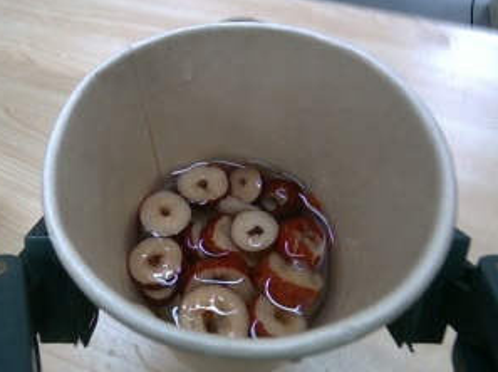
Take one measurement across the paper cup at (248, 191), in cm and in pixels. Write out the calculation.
Physical size: about 7.6 cm
Edges: (45, 212), (452, 171)
Apparent size = sqrt((452 - 45)^2 + (212 - 171)^2) = 409 px
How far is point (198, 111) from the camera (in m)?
0.122
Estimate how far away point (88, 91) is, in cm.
8.4
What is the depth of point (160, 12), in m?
0.325
